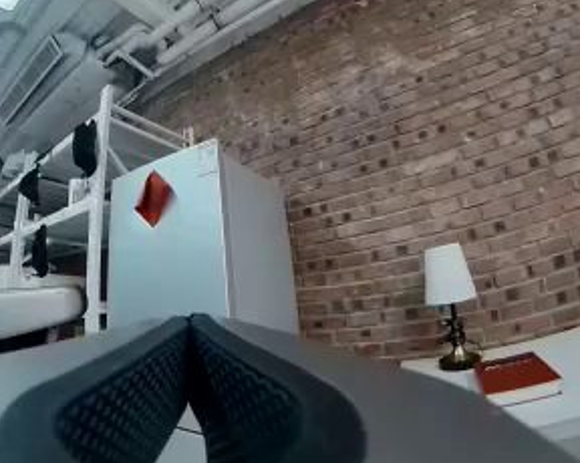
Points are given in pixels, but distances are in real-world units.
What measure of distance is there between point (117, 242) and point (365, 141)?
111.5 cm

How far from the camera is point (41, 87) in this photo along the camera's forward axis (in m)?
1.649

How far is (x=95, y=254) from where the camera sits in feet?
3.275

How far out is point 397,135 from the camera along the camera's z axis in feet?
4.208

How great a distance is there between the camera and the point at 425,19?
1.245 metres

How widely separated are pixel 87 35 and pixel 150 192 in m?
1.786

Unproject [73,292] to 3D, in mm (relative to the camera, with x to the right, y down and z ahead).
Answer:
(-147, 50, 178)

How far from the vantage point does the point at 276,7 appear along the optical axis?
4.594 feet

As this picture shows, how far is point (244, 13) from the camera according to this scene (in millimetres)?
1417

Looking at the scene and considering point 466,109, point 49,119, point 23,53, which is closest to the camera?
point 466,109

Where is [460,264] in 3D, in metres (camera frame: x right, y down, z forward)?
(0.541, 0.115, 0.980)

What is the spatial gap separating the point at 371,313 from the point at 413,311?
6.34 inches

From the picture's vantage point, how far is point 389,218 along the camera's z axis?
50.19 inches

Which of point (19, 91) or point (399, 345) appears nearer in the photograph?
point (399, 345)

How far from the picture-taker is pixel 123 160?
4.716ft

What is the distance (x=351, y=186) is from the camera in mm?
1350

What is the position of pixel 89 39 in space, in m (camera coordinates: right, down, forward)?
(-1.444, -1.447, 1.636)

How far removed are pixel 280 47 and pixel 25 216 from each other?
6.395ft

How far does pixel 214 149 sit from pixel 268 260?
444 mm

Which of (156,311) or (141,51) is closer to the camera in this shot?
(156,311)

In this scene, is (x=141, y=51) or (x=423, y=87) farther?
(x=141, y=51)

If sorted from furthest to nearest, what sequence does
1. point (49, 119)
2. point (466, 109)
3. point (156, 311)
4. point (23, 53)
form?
point (49, 119) > point (23, 53) > point (466, 109) > point (156, 311)

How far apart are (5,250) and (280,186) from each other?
229.5cm
